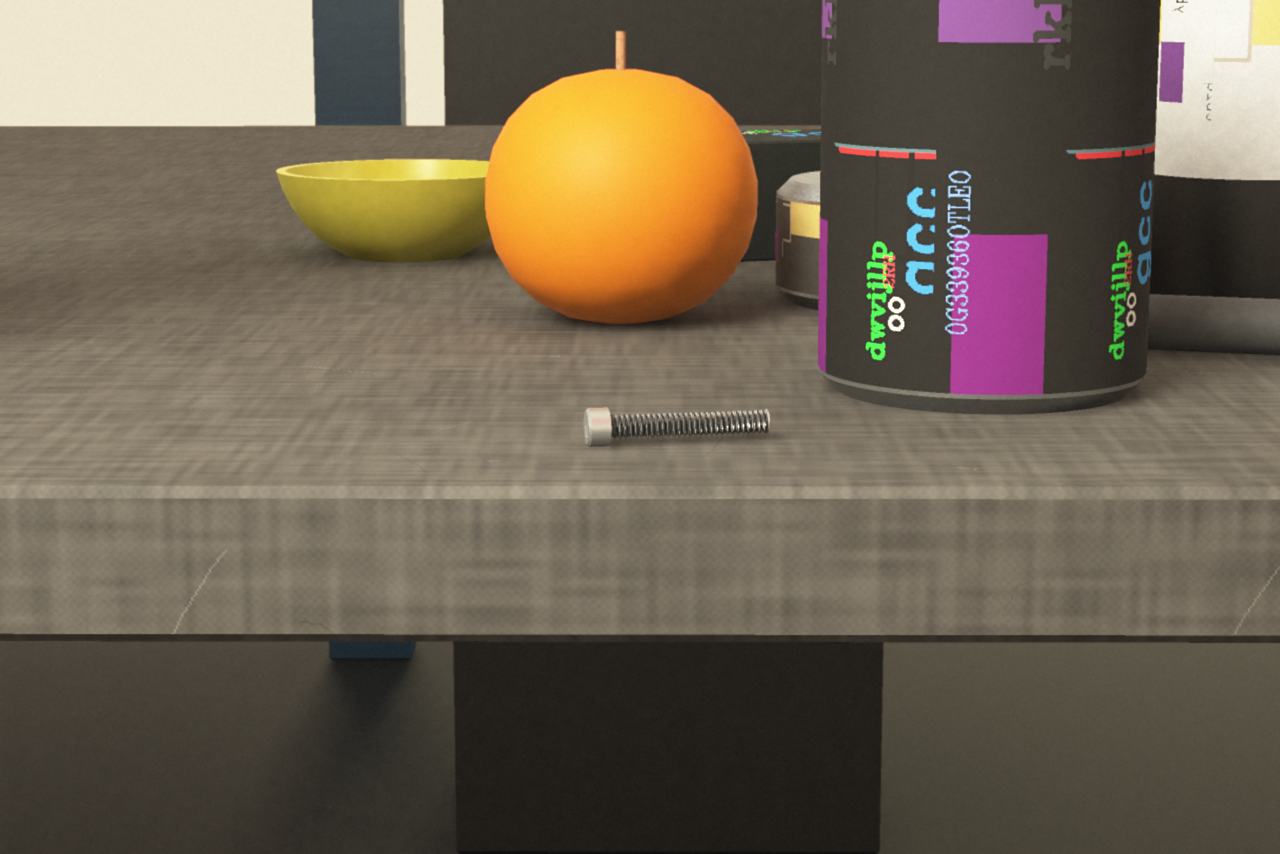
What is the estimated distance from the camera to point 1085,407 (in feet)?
1.72

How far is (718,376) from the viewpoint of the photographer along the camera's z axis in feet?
1.86

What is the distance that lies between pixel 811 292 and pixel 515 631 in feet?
0.80

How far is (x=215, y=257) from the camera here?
0.80 m

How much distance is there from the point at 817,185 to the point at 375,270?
166 millimetres

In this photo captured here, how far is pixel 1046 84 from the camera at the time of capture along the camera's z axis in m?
0.50

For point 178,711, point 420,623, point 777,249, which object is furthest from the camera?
point 178,711

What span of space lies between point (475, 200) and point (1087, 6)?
30.8 centimetres

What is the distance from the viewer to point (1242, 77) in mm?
623

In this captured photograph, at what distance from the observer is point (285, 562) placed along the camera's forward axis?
0.45 meters

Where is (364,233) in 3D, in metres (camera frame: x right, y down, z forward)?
(-0.088, -0.062, 0.772)

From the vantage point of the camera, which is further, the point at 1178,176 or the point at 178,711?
the point at 178,711

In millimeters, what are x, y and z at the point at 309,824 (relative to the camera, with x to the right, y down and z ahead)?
(-350, 421, 2551)

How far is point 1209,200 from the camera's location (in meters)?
0.63

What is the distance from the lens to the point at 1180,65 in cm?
63.3

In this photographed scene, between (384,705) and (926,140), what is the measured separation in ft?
8.25

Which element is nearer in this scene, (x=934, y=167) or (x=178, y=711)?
(x=934, y=167)

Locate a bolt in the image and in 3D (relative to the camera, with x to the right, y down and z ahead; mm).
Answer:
[670, 424], at (6, 0, 484)
